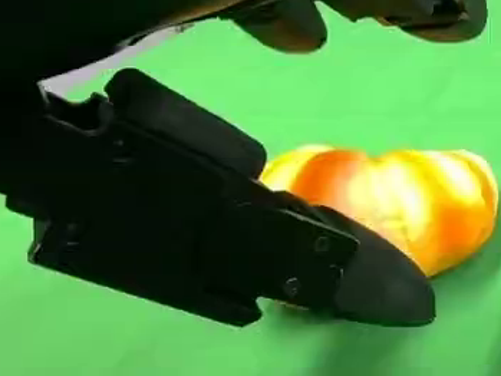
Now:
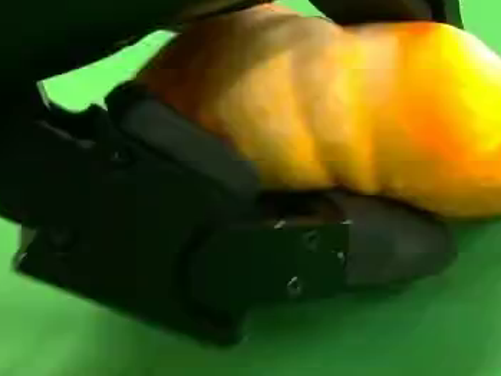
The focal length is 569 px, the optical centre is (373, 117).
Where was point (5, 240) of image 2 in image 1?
hidden
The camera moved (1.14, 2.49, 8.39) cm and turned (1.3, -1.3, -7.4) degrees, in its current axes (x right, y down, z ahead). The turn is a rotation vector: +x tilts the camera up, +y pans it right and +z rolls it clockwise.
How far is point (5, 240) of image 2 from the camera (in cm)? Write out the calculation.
In image 1: hidden, so can't triangulate
Depth by eye ~ 17.6 cm
